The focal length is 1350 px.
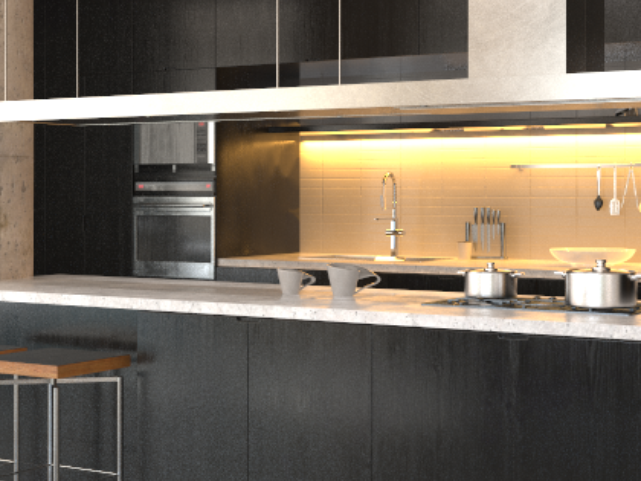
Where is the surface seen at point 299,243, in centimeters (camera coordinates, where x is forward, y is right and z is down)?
(950, -15, 2)

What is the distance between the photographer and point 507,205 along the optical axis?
341 inches

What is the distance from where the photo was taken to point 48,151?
9359 mm

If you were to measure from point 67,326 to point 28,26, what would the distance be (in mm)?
1611

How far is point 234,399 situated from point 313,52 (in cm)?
347

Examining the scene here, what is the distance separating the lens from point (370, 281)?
8053 millimetres

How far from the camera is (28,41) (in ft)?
22.0

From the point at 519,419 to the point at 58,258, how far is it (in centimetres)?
536

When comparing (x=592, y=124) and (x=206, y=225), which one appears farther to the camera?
(x=206, y=225)

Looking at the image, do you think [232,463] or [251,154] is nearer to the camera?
[232,463]

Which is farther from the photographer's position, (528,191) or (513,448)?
(528,191)

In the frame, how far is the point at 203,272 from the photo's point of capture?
28.5ft

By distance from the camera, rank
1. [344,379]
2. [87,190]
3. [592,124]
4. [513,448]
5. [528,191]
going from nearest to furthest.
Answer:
[513,448], [344,379], [592,124], [528,191], [87,190]

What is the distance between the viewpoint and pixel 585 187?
841 centimetres

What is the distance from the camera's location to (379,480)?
490 centimetres

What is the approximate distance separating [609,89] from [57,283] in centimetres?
288

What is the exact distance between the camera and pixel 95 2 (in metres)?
9.10

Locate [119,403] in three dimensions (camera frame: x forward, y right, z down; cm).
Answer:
(566, -84, 68)

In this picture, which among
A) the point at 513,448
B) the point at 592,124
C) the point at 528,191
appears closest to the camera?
the point at 513,448

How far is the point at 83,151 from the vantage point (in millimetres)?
9190

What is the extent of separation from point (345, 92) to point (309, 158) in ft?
14.0

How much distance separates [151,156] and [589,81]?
185 inches

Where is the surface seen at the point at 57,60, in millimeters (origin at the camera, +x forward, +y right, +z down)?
(9288, -1824, -1248)
